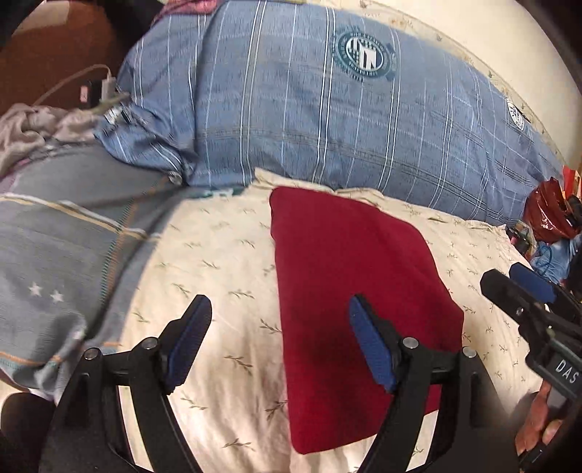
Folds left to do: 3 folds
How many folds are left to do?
3 folds
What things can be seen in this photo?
There is a dark red cloth, a cream printed cover, blue denim-look fabric, a shiny red bag, black grippers and part of a hand.
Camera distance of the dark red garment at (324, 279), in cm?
It's roughly 18.2cm from the lens.
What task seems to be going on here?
A piece of fabric laid out on a seat seems to be getting folded or handled with grippers.
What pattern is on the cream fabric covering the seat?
Small scattered leafy sprigs
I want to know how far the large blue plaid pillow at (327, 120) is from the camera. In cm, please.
38.2cm, roughly.
